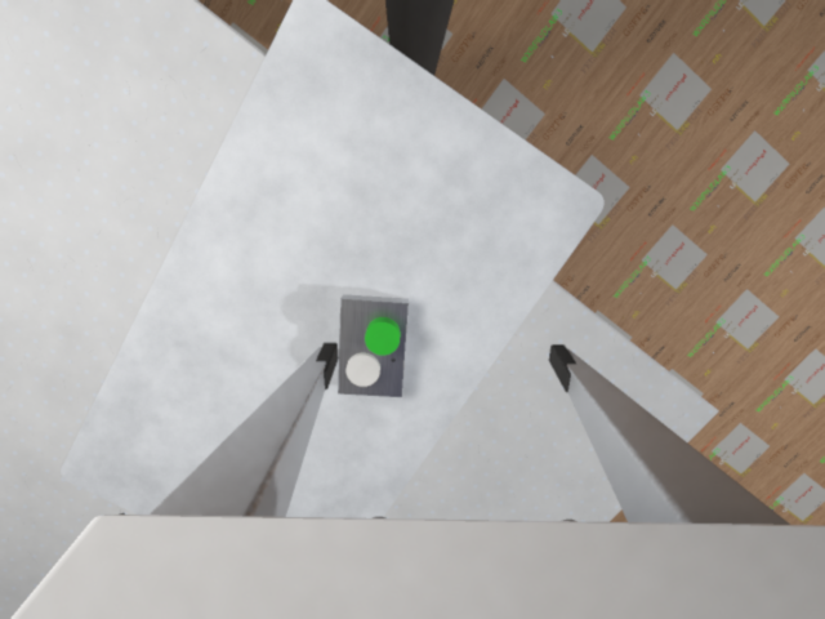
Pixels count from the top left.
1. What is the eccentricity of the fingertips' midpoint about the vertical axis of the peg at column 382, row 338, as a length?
74 millimeters.
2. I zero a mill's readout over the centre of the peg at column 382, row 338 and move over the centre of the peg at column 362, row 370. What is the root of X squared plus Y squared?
40 millimeters.
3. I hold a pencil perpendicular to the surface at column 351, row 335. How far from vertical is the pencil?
0°.
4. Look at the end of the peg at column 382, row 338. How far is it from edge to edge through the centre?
32 millimeters.
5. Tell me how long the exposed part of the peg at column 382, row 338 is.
17 millimeters.
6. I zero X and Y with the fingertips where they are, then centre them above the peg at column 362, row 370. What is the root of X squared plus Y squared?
114 millimeters.
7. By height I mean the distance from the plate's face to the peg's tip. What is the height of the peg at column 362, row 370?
7 millimeters.
